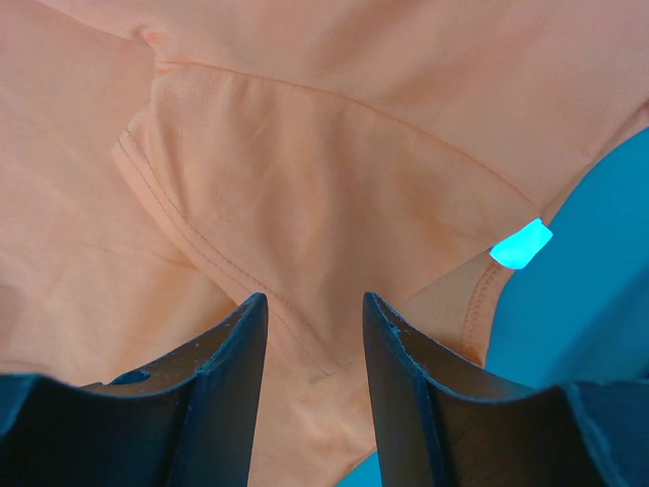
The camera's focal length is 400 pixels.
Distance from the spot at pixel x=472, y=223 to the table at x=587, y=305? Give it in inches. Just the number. 2.9
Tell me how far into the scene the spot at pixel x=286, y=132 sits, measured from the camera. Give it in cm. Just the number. 17.6
